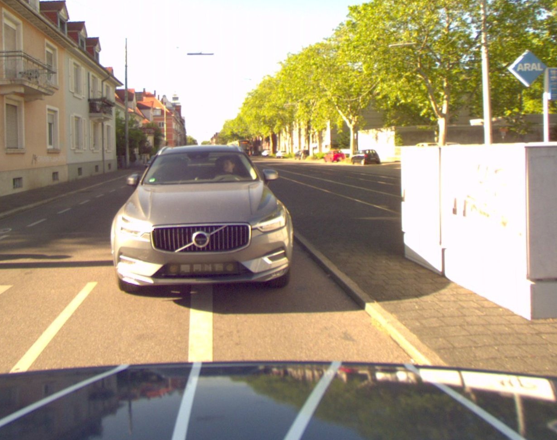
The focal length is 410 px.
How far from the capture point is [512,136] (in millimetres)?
48390

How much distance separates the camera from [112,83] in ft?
98.6

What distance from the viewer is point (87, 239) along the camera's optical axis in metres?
7.85

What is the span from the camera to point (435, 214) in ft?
16.3

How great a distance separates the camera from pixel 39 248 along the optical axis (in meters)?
7.01

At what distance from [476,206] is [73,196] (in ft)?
48.5

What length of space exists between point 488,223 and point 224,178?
3313mm

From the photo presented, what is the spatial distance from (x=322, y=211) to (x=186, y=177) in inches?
172

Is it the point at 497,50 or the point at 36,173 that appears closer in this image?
the point at 36,173

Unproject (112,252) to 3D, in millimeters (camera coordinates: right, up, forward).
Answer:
(-1664, -333, 3933)

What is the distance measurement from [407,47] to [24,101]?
26.5 metres

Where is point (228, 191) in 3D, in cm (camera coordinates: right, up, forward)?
(-67, 37, 522)

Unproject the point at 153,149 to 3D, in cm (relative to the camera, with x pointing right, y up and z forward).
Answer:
(-1827, 1010, 5655)

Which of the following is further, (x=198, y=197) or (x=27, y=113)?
(x=27, y=113)

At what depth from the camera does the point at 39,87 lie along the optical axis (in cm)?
1369

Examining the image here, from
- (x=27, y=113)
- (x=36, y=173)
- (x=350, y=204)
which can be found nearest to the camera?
(x=350, y=204)

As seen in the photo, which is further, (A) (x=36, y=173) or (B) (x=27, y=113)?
(A) (x=36, y=173)

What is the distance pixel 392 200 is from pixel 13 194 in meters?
13.2

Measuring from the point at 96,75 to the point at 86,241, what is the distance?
22508 millimetres

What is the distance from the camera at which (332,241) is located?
732 cm

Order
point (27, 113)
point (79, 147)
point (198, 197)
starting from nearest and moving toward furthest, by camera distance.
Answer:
1. point (198, 197)
2. point (27, 113)
3. point (79, 147)

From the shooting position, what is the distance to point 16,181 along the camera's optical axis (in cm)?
1468

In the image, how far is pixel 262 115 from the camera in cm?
7576
